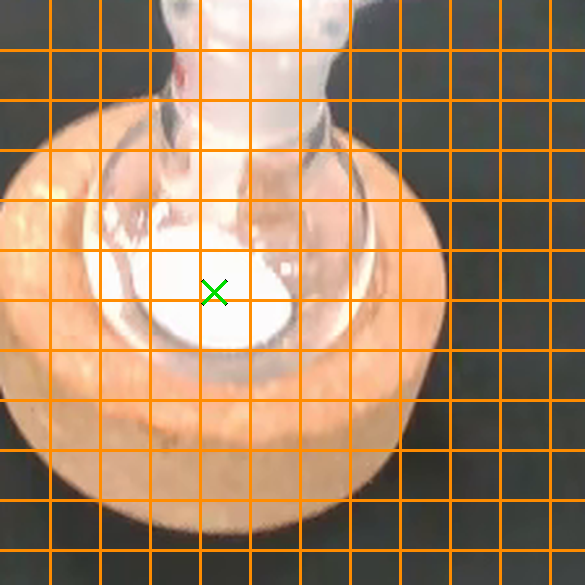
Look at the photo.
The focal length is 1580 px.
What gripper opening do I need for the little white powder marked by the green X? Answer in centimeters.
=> 2.5 cm
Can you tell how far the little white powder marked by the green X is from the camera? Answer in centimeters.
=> 26.2 cm
